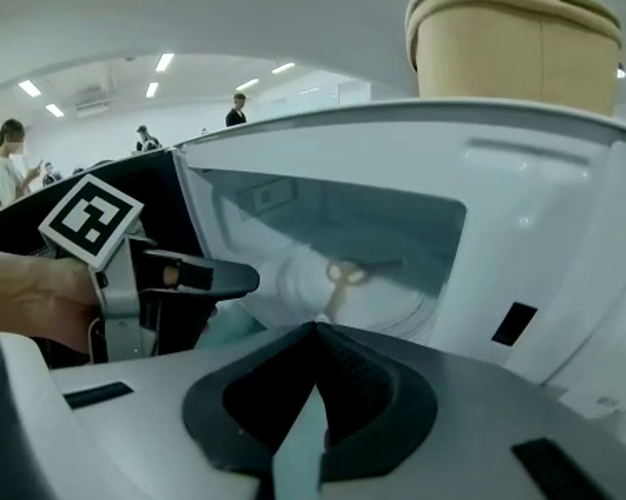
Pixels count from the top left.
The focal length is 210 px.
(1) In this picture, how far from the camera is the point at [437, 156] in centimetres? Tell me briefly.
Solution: The distance between the lens and the point at [437, 156] is 6.0 centimetres.
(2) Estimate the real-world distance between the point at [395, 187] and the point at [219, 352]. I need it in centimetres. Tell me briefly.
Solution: The point at [395, 187] and the point at [219, 352] sit about 9.5 centimetres from each other.
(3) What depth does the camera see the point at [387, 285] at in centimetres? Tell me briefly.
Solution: The point at [387, 285] sits 28.9 centimetres from the camera.
